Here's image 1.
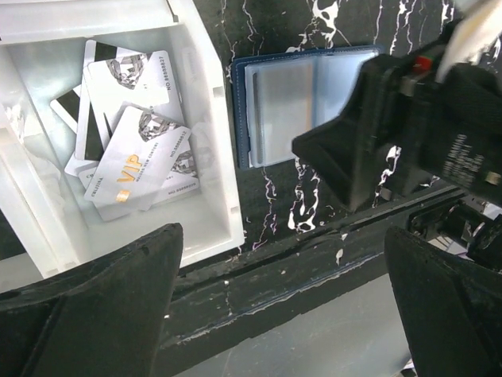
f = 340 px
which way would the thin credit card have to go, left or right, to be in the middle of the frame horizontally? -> right
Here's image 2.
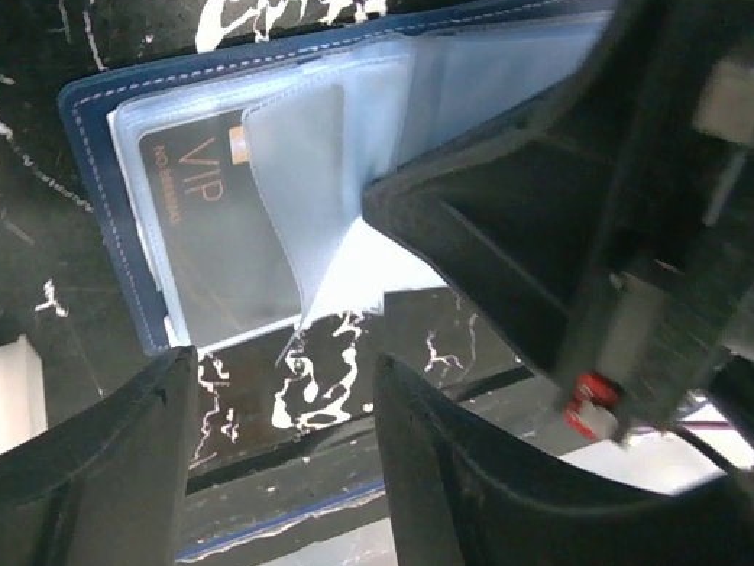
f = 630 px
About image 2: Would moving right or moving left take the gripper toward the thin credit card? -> left
